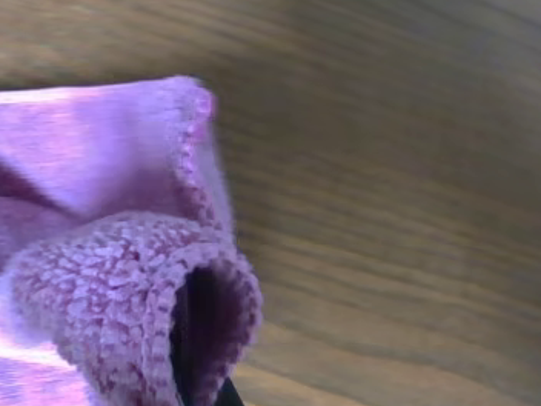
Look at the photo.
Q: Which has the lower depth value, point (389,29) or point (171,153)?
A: point (171,153)
